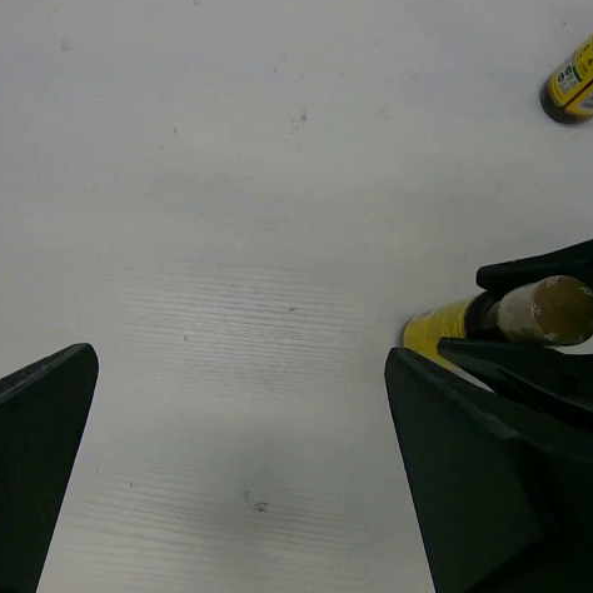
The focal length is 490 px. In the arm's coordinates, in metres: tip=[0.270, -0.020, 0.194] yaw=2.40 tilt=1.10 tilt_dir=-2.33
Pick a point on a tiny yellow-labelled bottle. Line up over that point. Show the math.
Tiny yellow-labelled bottle: at (439, 330)
Going straight down, the gripper lands at: (243, 385)
Offset right in the image ≈ 0.105 m
Offset up in the image ≈ 0.026 m
Image right, in the arm's axes = (cos(yaw), sin(yaw)) = (cos(2.40), sin(2.40)) = (-0.737, 0.675)
Image up, in the arm's axes = (-sin(yaw), cos(yaw)) = (-0.675, -0.737)
Move = offset right × image right + offset up × image up = 0.105 × (-0.737, 0.675) + 0.026 × (-0.675, -0.737) = (-0.095, 0.052) m
Target = tip + move = (0.270, -0.020) + (-0.095, 0.052) = (0.175, 0.032) m
Distance to move = √((-0.095)² + 0.052²) = 0.108 m
Lined up to begin with (within 0.02 m)? 0.108 ≥ 0.02, so no
